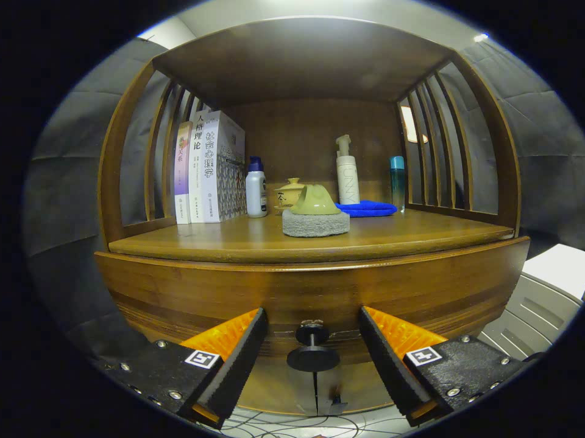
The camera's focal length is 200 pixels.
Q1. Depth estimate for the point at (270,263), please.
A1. 154 mm

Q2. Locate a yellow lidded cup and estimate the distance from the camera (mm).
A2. (289,195), 377 mm

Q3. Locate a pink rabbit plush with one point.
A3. I don't see a pink rabbit plush.

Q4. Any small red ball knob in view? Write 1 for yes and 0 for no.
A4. 0

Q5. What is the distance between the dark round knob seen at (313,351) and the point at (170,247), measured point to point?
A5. 165 mm

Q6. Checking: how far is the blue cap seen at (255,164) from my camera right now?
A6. 382 mm

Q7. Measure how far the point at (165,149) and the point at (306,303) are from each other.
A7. 374 mm

